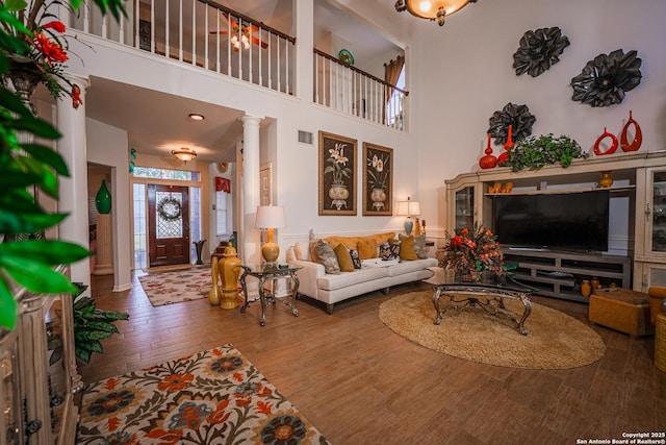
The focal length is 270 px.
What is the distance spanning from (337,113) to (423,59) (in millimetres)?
2855

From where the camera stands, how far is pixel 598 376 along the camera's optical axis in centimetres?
197

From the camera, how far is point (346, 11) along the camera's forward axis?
15.8 ft

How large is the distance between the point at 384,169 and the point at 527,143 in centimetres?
226

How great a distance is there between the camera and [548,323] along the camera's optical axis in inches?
113

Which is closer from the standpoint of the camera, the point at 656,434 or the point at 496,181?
the point at 656,434

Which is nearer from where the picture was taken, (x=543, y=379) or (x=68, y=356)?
(x=68, y=356)

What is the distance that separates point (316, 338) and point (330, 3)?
17.7 ft

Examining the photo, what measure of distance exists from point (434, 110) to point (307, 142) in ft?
10.3

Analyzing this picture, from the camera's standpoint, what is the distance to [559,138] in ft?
13.1

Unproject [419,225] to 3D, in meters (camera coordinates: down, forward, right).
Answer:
(0.06, 5.53, 1.77)

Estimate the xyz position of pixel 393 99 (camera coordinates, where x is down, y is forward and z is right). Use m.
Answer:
(-2.62, 5.80, 1.30)

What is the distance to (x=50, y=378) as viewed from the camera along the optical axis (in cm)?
119

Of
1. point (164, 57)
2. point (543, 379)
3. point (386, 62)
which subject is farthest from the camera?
point (386, 62)

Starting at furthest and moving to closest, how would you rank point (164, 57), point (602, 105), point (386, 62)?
point (386, 62)
point (602, 105)
point (164, 57)

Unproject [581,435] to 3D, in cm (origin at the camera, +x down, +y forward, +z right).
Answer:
(115, 148, 135)

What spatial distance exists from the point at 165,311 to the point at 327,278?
206 cm

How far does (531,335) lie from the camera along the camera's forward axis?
8.55 feet

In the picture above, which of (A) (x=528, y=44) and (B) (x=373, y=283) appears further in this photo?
(A) (x=528, y=44)

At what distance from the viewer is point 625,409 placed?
1.65 m

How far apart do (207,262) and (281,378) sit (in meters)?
5.98

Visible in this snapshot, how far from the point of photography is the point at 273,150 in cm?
396

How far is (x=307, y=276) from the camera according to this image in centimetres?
351
